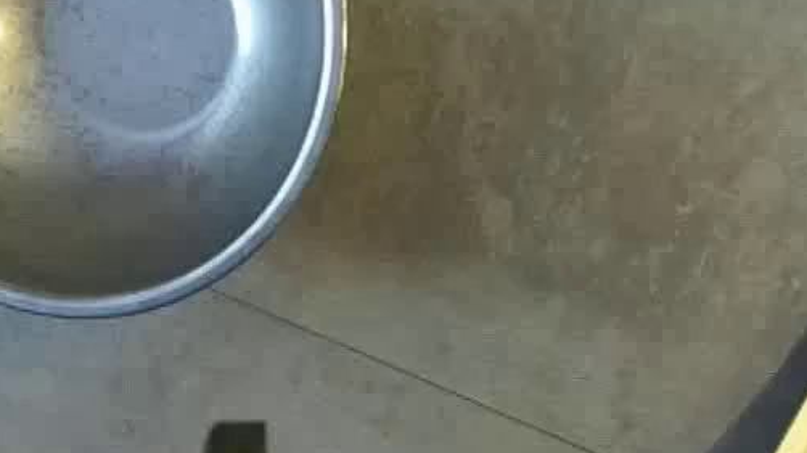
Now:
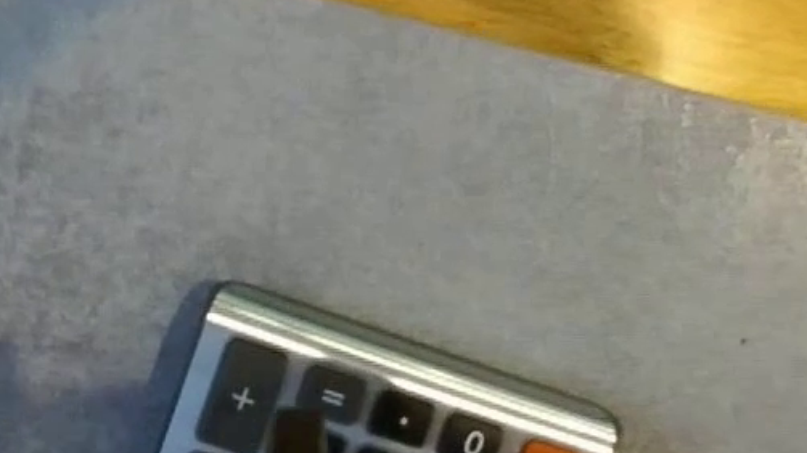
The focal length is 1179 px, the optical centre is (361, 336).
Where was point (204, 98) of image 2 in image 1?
out of view
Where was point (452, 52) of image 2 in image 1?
out of view
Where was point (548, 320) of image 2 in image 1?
out of view
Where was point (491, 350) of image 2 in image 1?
out of view
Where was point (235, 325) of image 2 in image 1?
out of view
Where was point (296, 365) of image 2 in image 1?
out of view
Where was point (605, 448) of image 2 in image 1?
out of view
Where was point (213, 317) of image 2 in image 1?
out of view
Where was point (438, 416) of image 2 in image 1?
out of view
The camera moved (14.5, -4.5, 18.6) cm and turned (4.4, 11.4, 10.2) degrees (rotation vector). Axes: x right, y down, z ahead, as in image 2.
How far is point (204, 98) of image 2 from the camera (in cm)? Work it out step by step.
In image 1: out of view, so can't triangulate
Depth ≈ 26.8 cm
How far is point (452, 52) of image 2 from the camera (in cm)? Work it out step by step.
In image 1: out of view, so can't triangulate
Depth ≈ 26.9 cm
